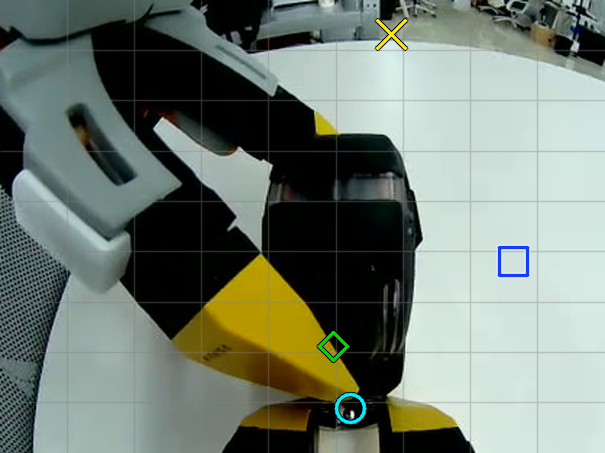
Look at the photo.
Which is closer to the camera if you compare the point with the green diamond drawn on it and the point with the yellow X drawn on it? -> the point with the green diamond drawn on it
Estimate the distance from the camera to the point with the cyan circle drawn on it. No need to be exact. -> 10 centimeters
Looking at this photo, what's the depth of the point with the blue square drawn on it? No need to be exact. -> 14 centimeters
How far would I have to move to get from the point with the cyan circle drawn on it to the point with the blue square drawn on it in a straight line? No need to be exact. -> 12 centimeters
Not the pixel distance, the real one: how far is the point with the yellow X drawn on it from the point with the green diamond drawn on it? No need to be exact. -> 367 centimeters
